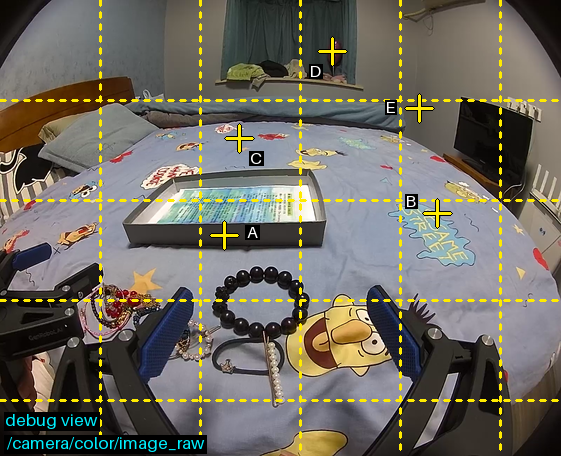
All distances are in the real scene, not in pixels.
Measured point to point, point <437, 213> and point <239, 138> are 0.742 meters apart.
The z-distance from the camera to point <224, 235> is 0.264 meters.
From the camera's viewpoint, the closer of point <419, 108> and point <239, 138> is point <239, 138>.
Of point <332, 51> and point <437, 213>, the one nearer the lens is point <437, 213>.
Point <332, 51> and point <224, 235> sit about 2.936 meters from each other.
